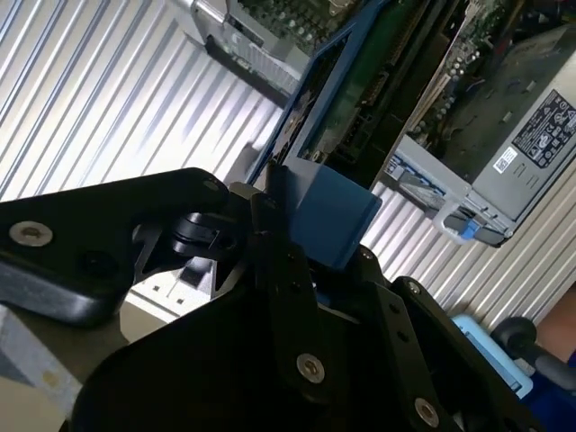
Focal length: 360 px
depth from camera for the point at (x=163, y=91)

about 0.461 m

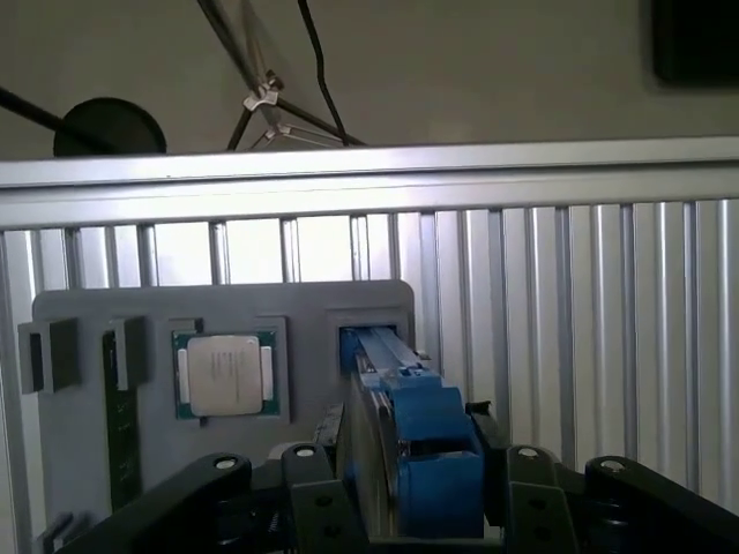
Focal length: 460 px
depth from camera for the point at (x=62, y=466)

about 0.248 m

